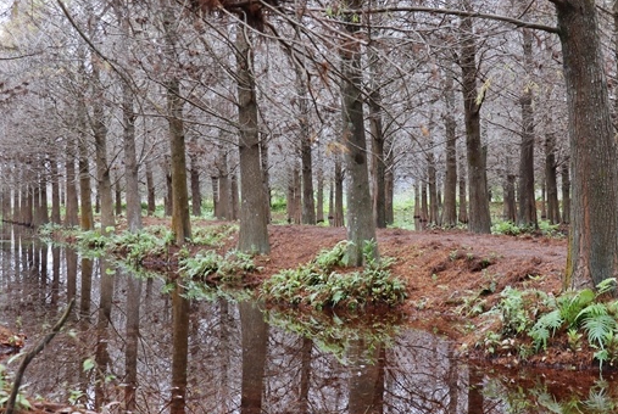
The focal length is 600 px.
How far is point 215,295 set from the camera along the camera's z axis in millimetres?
12621

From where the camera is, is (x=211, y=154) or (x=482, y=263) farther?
(x=211, y=154)

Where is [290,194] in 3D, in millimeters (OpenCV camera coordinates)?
(-883, -660, 30666)

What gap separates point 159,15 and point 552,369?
18.4 ft

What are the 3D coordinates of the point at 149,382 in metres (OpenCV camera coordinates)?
(-1.66, 1.84, 6.55)

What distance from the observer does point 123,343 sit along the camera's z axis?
8435 millimetres

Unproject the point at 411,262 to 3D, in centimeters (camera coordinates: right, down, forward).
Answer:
(209, 112, 1214)

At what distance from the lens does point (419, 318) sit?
9810 millimetres

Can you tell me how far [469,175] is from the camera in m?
16.1

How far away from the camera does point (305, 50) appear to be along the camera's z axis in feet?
13.0

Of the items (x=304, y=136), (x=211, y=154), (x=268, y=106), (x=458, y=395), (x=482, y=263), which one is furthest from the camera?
(x=211, y=154)

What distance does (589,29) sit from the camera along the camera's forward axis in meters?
7.02

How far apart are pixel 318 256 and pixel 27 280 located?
752 centimetres

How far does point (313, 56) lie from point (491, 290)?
6.80 metres

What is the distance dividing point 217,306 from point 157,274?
16.9 feet

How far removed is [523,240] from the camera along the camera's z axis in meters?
13.8

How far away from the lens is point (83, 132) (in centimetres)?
2297

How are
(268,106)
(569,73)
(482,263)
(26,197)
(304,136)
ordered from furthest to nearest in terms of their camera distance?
(26,197)
(304,136)
(268,106)
(482,263)
(569,73)

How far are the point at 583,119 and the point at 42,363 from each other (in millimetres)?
7018

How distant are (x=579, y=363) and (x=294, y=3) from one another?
5.27 meters

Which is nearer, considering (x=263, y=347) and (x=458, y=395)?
(x=458, y=395)

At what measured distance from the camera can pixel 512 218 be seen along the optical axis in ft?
86.3

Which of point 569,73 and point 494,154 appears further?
point 494,154
